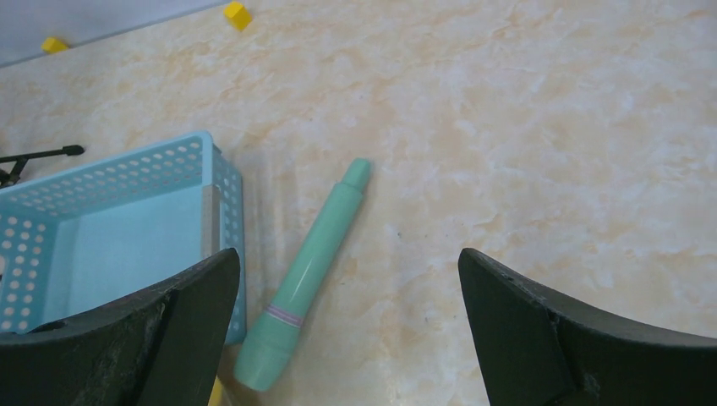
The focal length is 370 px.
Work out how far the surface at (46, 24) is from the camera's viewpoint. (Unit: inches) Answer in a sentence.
In this image, the depth of the surface at (46, 24) is roughly 24.3 in.
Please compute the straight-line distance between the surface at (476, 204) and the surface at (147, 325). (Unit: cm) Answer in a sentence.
The real-world distance between the surface at (476, 204) and the surface at (147, 325) is approximately 31.6 cm.
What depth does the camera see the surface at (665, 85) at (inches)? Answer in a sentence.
The distance between the lens and the surface at (665, 85) is 13.6 in.
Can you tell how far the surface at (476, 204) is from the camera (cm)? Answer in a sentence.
In camera coordinates, the surface at (476, 204) has a depth of 35.2 cm.
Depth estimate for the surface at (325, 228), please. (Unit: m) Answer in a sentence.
In this image, the depth of the surface at (325, 228) is roughly 0.351 m.
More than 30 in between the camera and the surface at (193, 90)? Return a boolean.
false
